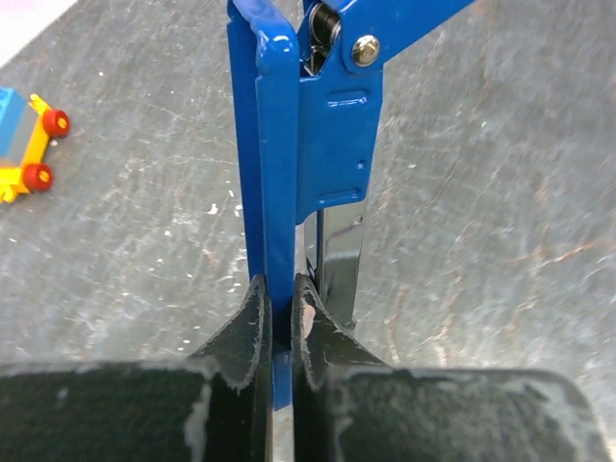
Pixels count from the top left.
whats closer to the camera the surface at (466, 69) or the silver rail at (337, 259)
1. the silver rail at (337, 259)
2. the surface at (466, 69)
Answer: 1. the silver rail at (337, 259)
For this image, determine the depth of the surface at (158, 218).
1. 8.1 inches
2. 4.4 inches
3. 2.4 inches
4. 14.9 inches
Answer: 4. 14.9 inches
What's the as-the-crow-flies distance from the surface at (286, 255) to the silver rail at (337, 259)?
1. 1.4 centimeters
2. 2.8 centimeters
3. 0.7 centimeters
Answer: 2. 2.8 centimeters
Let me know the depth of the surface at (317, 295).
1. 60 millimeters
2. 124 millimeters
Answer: 2. 124 millimeters
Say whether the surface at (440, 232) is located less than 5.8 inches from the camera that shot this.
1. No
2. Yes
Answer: 1. No
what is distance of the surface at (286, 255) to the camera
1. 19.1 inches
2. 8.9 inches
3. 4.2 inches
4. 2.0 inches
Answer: 3. 4.2 inches
